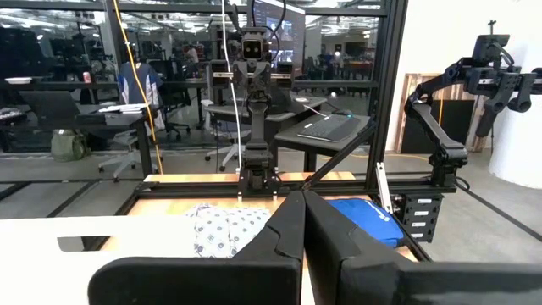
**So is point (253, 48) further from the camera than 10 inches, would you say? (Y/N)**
Y.

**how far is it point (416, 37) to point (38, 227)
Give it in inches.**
117.9 inches.

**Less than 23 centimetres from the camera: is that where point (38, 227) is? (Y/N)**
N.

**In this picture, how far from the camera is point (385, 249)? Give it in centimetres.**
6.3 centimetres.

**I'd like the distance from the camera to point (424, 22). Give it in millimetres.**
2497 millimetres.

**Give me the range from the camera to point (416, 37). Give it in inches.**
100.4 inches.

